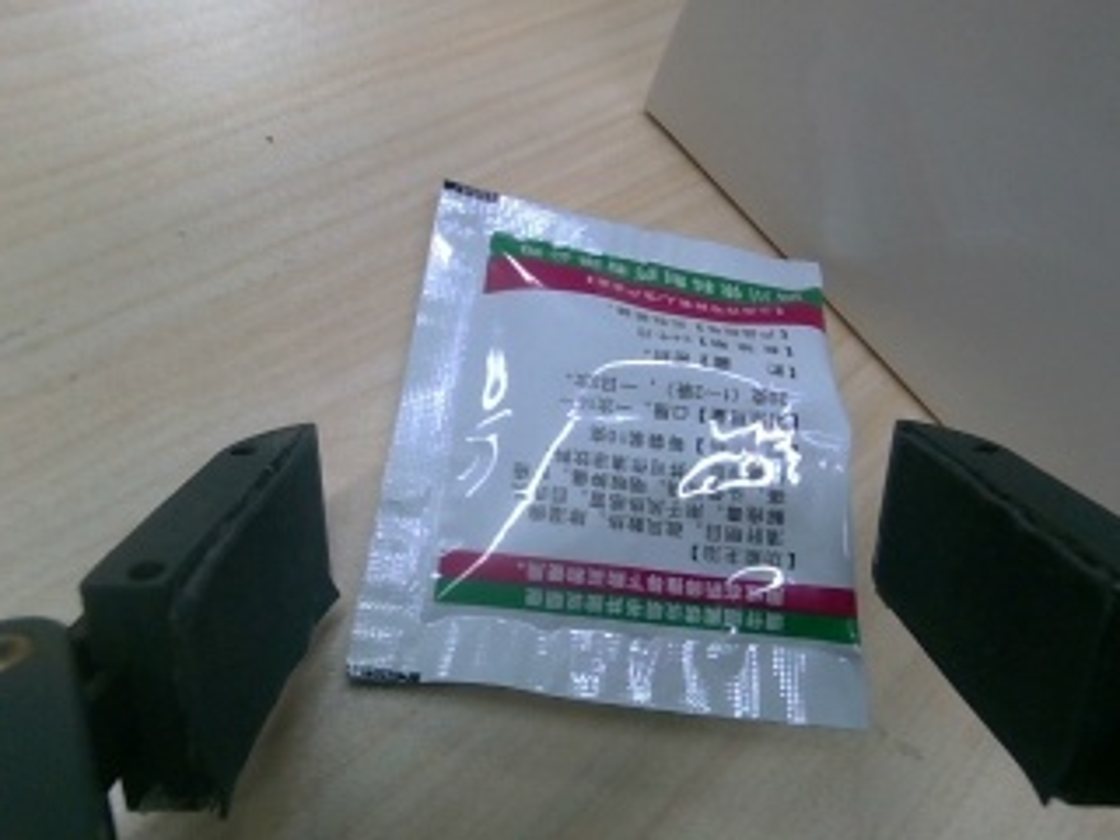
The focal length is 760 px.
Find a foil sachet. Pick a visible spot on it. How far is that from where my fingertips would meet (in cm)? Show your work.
Where the fingertips would meet: pixel (593, 470), depth ≈ 11.4 cm
Foil sachet: pixel (621, 463), depth ≈ 11.1 cm
Forward = object depth − fingertip depth = 11.1 − 11.4 = -0.3 cm
Right of the fingertips ≈ 0.4 cm
Down from the fingertips ≈ -0.1 cm
Straight-line distance = √(forward² + right² + down²) = √((-0.3)² + 0.4² + (-0.1)²) = 0.5 cm
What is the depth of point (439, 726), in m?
0.101
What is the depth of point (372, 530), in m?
0.109
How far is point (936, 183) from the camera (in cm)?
11.7
